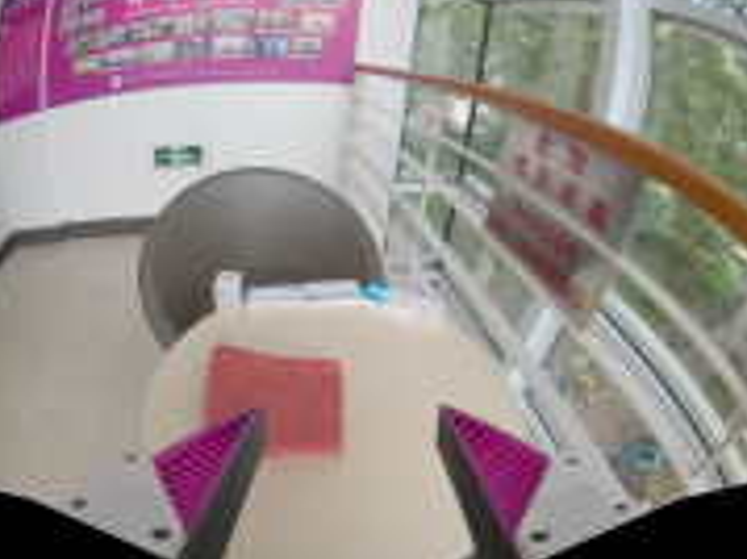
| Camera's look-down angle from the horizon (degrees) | 33° |
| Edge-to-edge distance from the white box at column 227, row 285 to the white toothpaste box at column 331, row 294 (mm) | 134 millimetres |
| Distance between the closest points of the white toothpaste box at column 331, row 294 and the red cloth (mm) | 176 millimetres |
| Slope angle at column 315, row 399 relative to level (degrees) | 8° |
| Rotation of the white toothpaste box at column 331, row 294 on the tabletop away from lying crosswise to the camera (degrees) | 15° |
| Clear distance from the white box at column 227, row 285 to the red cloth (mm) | 131 millimetres |
